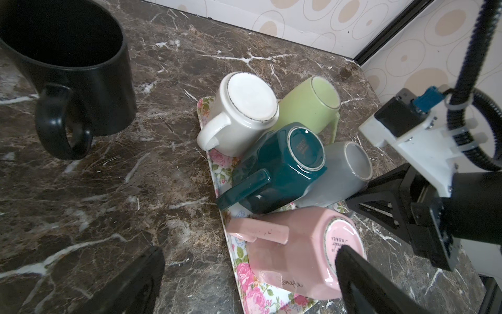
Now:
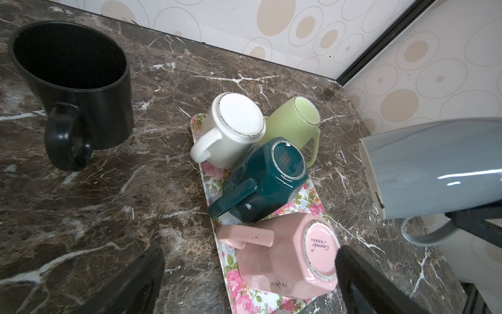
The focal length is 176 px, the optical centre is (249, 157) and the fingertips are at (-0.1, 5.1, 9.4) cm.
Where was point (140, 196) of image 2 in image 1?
[145, 185]
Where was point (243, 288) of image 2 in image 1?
[253, 282]
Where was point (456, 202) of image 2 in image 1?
out of view
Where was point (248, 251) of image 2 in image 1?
[259, 245]
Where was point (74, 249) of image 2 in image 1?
[79, 241]
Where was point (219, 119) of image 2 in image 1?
[228, 102]
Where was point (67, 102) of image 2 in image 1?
[58, 83]
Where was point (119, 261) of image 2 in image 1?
[125, 253]
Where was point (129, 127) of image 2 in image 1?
[132, 112]
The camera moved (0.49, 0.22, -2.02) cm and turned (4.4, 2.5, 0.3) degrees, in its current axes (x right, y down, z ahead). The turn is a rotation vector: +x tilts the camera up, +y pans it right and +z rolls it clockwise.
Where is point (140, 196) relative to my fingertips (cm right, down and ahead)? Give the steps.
Match in image 1: (145, 185)
Lens distortion: small
Without the rotation = (145, 185) rotated by (-4.4, -2.5, -0.3) degrees = (133, 201)
Shift in x = 133 - 140 = -7 px, too small to triangulate
Depth by eye ≈ 21.8 cm
Right of the camera ≈ -13.5 cm
Down from the camera ≈ 4.5 cm
From the fingertips = (right, down, depth) - fingertips = (-13.5, 4.5, 21.8) - (-0.1, 5.1, 9.4) = (-13.4, -0.6, 12.4) cm
Between the fingers? no
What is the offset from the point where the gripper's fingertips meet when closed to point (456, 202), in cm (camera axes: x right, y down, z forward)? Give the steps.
Match in image 1: out of view, so can't triangulate
Depth by eye ≈ 14.3 cm
Right of the camera ≈ 16.9 cm
Down from the camera ≈ 3.5 cm
From the fingertips = (right, down, depth) - fingertips = (16.9, 3.5, 14.3) - (-0.1, 5.1, 9.4) = (17.0, -1.6, 4.9) cm
Between the fingers? no
